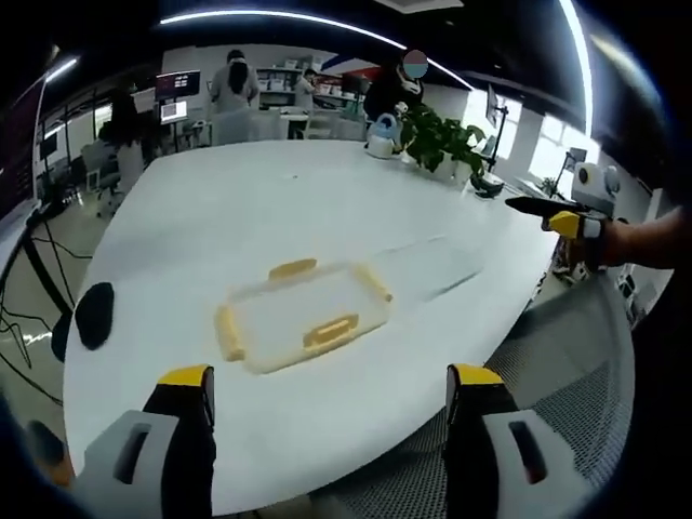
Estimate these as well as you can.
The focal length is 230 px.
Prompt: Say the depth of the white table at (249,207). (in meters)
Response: 0.424

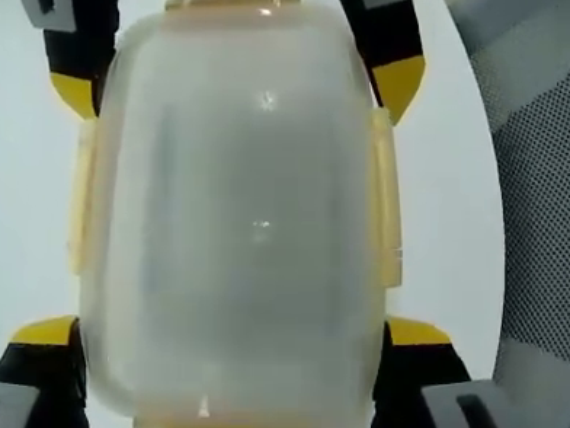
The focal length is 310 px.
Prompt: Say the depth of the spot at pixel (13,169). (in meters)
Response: 0.169

